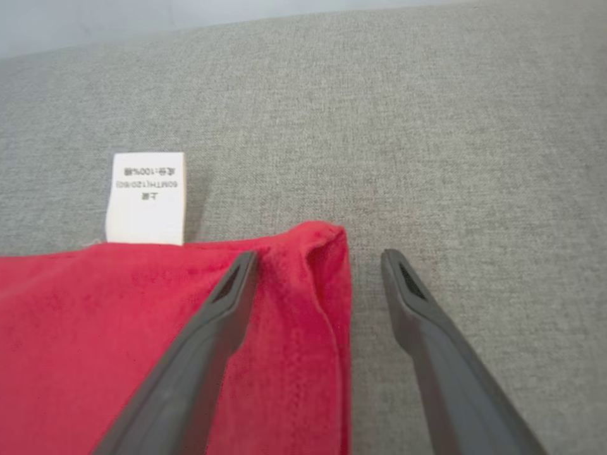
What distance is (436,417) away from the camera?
0.061 meters

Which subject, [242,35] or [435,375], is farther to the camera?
[242,35]

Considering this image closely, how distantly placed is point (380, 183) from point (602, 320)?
0.088 metres

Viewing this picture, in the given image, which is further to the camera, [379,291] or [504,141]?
[504,141]

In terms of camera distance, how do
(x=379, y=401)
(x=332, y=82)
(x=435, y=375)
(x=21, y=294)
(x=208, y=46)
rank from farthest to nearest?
(x=208, y=46)
(x=332, y=82)
(x=21, y=294)
(x=379, y=401)
(x=435, y=375)

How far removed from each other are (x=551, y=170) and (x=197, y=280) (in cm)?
14.2

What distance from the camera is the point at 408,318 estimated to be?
79 millimetres

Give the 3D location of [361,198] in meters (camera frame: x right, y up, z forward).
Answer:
(0.023, 0.011, 0.123)

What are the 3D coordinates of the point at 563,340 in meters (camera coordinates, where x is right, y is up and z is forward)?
(0.082, -0.035, 0.088)

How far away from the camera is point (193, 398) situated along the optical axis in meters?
0.063

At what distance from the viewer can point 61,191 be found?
15.2cm

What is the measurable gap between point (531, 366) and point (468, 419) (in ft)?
0.167

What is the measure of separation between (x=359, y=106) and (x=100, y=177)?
124 millimetres

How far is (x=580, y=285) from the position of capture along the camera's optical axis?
9.4 cm

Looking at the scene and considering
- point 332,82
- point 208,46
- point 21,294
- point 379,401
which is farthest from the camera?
point 208,46

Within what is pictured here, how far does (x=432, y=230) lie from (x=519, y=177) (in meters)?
0.043

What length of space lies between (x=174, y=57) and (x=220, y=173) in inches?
4.21

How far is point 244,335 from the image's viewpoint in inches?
3.67

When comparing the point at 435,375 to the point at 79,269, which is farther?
the point at 79,269

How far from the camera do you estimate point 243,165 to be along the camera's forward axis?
14.1 cm

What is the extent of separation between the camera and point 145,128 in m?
0.165

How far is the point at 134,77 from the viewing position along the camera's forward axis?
0.193 meters

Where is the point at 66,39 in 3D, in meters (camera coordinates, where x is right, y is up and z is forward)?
(-0.271, 0.215, 0.384)
